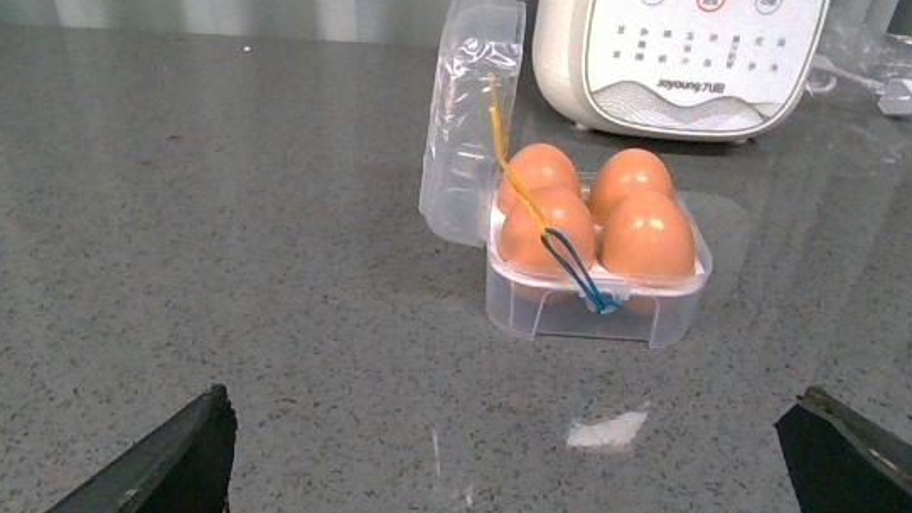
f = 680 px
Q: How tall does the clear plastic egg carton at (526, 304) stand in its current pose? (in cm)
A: 3.3 cm
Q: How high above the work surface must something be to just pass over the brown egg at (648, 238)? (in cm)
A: 6.0 cm
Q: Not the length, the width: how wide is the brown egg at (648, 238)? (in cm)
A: 3.8 cm
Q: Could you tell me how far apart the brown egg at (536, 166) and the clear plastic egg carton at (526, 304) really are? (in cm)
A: 7.0 cm
